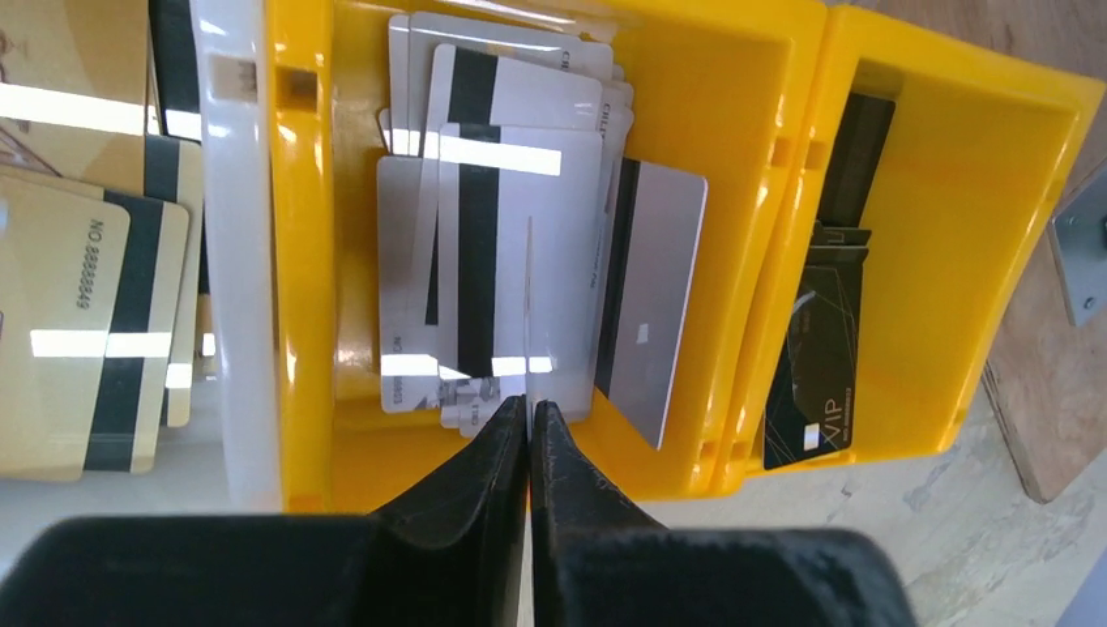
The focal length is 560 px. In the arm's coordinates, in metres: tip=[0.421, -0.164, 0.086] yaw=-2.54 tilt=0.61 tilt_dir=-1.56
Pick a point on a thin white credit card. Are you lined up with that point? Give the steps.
Thin white credit card: pixel (528, 301)
Going straight down, the gripper lands at: (482, 338)
Error right in the picture: about 0.017 m
Error up in the picture: about 0.012 m
Picture right, in the arm's axes = (cos(yaw), sin(yaw)) = (cos(-2.54), sin(-2.54)) = (-0.824, -0.566)
Picture up, in the arm's axes = (-sin(yaw), cos(yaw)) = (0.566, -0.824)
Move = error right * picture right + error up * picture up = 0.017 * (-0.824, -0.566) + 0.012 * (0.566, -0.824) = (-0.007, -0.020) m
Goal = tip + move = (0.421, -0.164) + (-0.007, -0.020) = (0.414, -0.184) m
Distance to move = sqrt((-0.007)^2 + (-0.020)^2) = 0.021 m
Lined up (within 0.02 m)? 0.021 >= 0.02, so no
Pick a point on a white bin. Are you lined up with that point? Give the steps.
White bin: pixel (235, 261)
Going straight down, the gripper lands at: (482, 338)
Error right in the picture: about -0.061 m
Error up in the picture: about 0.048 m
Picture right, in the arm's axes = (cos(yaw), sin(yaw)) = (cos(-2.54), sin(-2.54)) = (-0.824, -0.566)
Picture up, in the arm's axes = (-sin(yaw), cos(yaw)) = (0.566, -0.824)
Move = error right * picture right + error up * picture up = -0.061 * (-0.824, -0.566) + 0.048 * (0.566, -0.824) = (0.077, -0.005) m
Goal = tip + move = (0.421, -0.164) + (0.077, -0.005) = (0.498, -0.169) m
Distance to move = sqrt(0.077^2 + (-0.005)^2) = 0.077 m
Lined up (within 0.02 m)? 0.077 >= 0.02, so no
